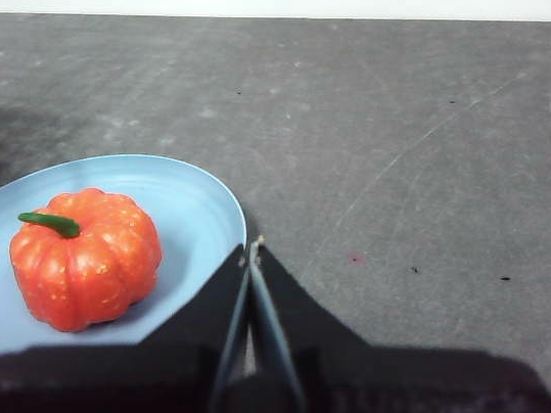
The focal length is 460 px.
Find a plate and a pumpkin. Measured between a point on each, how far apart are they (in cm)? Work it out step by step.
Plate: pixel (192, 200), depth ≈ 34.3 cm
Pumpkin: pixel (86, 257), depth ≈ 23.6 cm
Gap in the image plane ≈ 4.6 cm
Depth gap = 34.3 − 23.6 = 10.7 cm
Straight-line distance = √(gap in the image plane² + depth gap²) = √(4.6² + 10.7²) = 11.6 cm
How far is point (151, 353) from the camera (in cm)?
5.6
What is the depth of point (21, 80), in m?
0.567
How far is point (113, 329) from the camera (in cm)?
26.0
